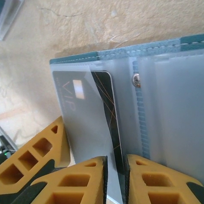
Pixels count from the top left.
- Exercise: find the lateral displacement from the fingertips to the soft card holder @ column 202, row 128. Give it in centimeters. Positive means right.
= 3.1
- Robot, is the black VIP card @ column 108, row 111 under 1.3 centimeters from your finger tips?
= No.
